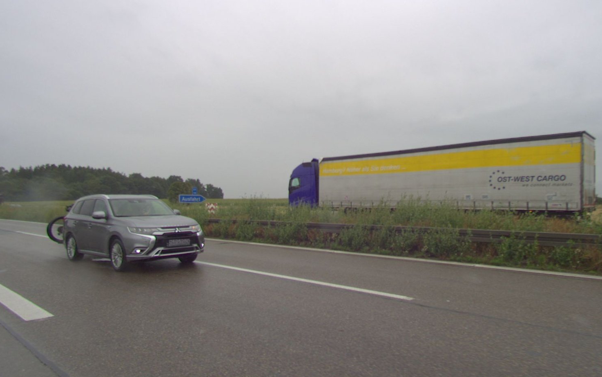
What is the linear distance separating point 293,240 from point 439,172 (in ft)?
28.5

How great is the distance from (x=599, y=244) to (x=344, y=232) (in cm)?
646

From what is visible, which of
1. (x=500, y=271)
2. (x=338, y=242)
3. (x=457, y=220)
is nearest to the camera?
(x=500, y=271)

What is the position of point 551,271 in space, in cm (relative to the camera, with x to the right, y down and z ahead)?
(514, 165, 802)

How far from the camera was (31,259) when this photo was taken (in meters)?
11.3

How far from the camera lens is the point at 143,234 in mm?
10918

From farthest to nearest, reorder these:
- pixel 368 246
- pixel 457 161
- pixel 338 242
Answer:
pixel 457 161
pixel 338 242
pixel 368 246

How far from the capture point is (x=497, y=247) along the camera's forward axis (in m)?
9.40

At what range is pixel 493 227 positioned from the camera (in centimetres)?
994

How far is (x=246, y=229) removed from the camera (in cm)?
1570

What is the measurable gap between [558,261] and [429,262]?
2731 mm

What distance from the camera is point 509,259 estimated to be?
9.01 meters

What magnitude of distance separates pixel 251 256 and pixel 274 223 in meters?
3.88

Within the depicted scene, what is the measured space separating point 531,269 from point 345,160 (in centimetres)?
1509

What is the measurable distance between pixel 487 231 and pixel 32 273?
10.1 m

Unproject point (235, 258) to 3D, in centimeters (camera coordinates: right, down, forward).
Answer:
(-171, 177, 1072)

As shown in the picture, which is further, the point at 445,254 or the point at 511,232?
the point at 445,254

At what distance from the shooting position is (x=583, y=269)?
7.88m

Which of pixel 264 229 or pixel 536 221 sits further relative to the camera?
pixel 264 229

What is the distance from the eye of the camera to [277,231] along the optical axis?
14.5 m

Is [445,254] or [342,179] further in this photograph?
[342,179]

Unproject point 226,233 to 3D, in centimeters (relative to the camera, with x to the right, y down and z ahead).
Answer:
(-290, 172, 1623)

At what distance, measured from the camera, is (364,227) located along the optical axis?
12014 millimetres
